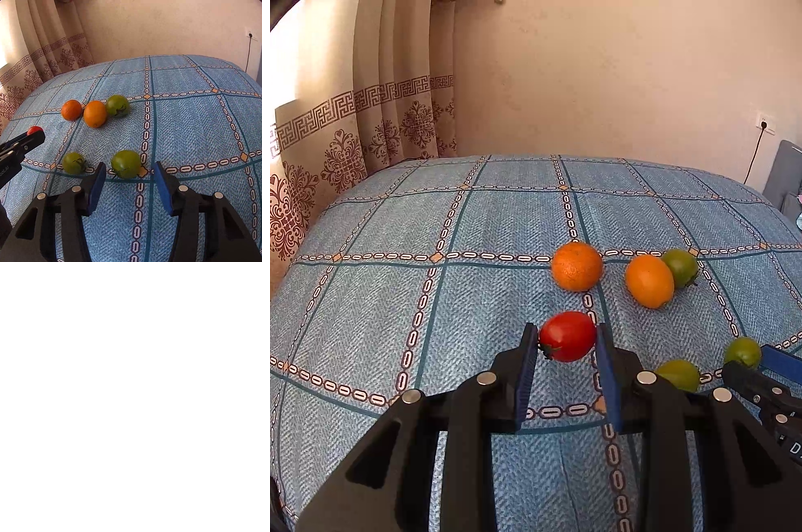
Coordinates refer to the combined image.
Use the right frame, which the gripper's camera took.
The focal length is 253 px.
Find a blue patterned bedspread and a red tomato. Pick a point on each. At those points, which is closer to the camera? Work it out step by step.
Blue patterned bedspread: at (404, 286), depth ≈ 17.3 cm
Red tomato: at (568, 336), depth ≈ 11.0 cm
Comparison: 11.0 < 17.3
Answer: red tomato
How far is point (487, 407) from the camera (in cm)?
6.6
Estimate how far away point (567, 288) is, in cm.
18.6
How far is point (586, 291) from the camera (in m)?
0.20
